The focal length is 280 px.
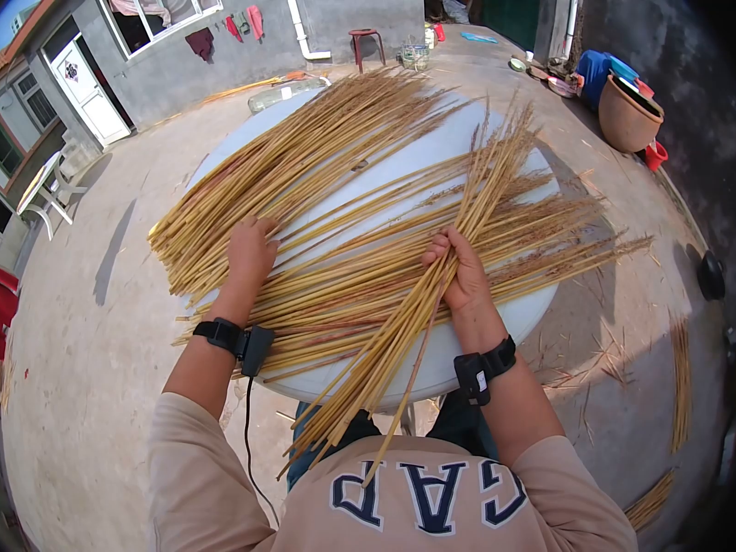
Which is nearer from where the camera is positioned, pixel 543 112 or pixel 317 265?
pixel 317 265

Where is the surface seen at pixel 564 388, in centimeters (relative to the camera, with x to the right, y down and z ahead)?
(87.7, 49.1, 95.0)

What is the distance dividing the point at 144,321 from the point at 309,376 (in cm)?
139.1

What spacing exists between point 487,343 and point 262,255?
32.7 cm

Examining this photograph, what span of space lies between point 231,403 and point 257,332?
901mm

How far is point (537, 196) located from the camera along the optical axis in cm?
48.6

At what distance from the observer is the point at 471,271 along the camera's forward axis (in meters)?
0.358

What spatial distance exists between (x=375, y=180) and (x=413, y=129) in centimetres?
17.9

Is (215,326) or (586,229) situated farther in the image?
(586,229)

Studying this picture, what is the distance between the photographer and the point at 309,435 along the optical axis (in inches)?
13.01

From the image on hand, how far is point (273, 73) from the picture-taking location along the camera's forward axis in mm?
2324

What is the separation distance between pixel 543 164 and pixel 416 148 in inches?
11.85

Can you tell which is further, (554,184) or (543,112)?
(543,112)

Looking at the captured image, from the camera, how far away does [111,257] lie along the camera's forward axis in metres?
1.366

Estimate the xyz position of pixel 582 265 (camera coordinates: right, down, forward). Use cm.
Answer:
(40.4, -1.8, 41.6)

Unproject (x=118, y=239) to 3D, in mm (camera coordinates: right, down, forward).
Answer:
(-1788, -263, 1432)

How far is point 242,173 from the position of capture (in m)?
0.525

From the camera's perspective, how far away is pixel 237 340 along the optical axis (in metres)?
0.332

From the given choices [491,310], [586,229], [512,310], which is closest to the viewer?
[491,310]

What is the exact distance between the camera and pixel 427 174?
531mm

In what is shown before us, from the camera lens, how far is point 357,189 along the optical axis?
1.755 ft

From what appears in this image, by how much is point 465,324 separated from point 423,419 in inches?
30.31

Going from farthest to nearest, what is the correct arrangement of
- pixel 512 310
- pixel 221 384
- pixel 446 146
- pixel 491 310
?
pixel 446 146 > pixel 512 310 > pixel 491 310 > pixel 221 384
